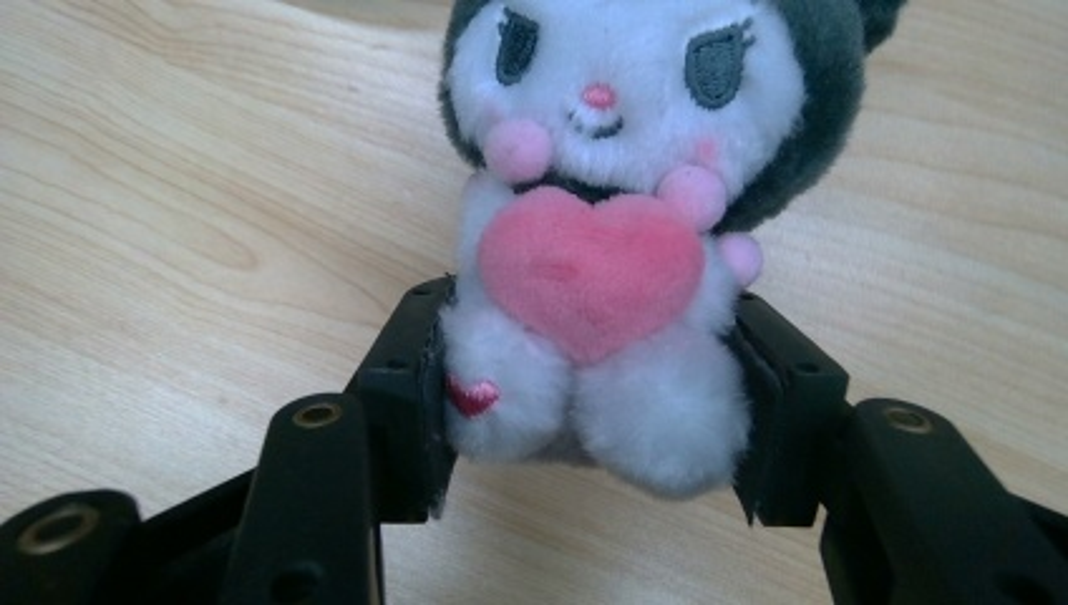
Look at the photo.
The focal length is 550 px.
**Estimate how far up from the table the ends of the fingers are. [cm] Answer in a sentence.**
To bring its tips level with the table, the hand must descend 5.1 centimeters.

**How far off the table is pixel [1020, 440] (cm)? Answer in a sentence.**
Relative to the table, the height of pixel [1020, 440] is 0.0 centimeters.

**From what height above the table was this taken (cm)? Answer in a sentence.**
The camera is 16.3 centimeters above the table.

